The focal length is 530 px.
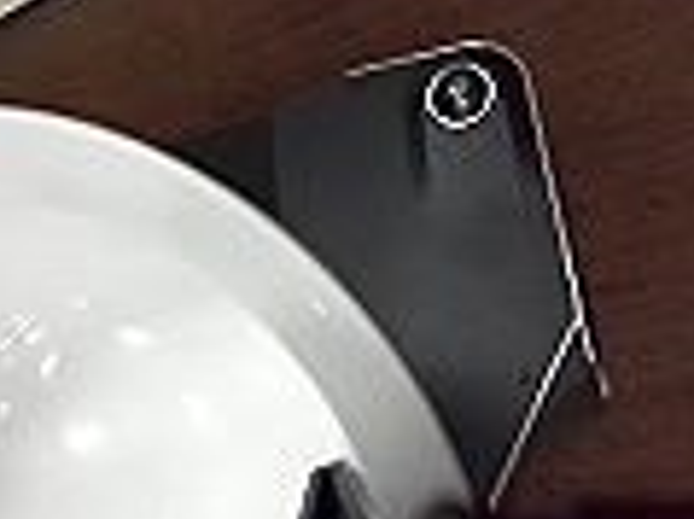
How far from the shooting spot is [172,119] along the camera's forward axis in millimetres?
808

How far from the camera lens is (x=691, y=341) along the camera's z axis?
0.60 m

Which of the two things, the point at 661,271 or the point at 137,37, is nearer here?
the point at 661,271

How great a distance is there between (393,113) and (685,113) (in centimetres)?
36.8

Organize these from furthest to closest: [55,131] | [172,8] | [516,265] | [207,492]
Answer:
[172,8], [516,265], [207,492], [55,131]

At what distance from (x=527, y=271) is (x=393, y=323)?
0.11 m

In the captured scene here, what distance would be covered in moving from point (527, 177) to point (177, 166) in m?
0.35

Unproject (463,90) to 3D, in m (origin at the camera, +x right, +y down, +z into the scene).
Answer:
(0.092, -0.135, 0.430)

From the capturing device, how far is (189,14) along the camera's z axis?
0.77 m

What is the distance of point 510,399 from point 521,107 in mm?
222

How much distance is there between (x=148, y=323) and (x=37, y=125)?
0.247 ft

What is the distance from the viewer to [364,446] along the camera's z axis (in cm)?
12.9

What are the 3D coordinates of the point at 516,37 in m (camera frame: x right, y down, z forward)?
(0.205, -0.272, 0.665)

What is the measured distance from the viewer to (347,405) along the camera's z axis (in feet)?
0.43

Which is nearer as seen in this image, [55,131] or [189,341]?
[55,131]

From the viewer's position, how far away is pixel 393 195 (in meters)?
0.44

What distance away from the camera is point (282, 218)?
47.3 cm

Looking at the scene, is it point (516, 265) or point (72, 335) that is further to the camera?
point (516, 265)

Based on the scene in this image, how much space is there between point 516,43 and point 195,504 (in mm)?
657

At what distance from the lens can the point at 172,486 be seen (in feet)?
0.54

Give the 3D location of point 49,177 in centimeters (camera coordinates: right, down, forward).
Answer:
(-7.8, -2.1, 13.1)

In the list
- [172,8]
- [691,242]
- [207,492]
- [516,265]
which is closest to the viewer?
[207,492]

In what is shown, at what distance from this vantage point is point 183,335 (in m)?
0.17
